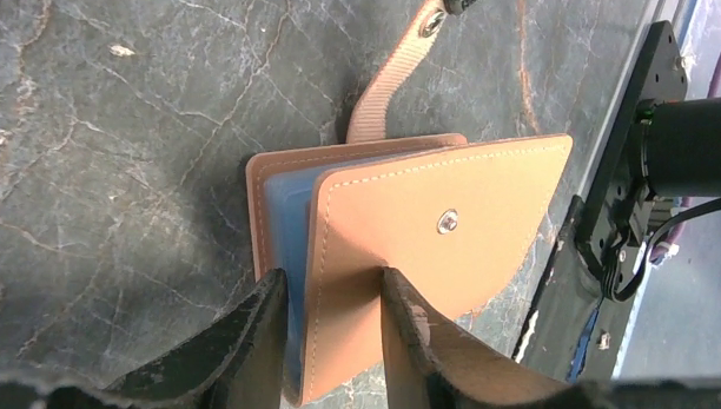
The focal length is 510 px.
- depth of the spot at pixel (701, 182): 12 inches.
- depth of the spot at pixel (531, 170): 7 inches.
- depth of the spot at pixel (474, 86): 9 inches.
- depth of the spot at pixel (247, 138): 6 inches.
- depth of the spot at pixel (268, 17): 6 inches.
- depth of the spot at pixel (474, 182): 6 inches.
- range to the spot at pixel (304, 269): 5 inches.
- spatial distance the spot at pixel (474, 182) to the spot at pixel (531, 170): 1 inch.
